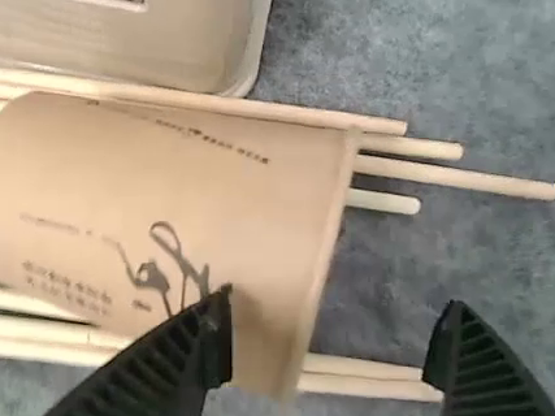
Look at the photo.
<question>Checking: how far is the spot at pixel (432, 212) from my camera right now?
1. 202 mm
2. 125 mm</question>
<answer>1</answer>
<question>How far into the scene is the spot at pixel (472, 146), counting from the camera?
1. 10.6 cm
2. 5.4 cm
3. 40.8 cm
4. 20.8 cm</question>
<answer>4</answer>
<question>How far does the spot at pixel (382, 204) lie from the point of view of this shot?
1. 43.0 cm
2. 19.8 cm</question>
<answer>2</answer>
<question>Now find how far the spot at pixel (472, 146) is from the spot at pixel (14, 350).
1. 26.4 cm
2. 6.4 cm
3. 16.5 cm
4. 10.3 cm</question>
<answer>3</answer>
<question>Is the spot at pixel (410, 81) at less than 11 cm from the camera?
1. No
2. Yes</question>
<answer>1</answer>
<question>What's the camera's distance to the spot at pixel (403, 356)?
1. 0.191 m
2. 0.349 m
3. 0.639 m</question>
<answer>1</answer>
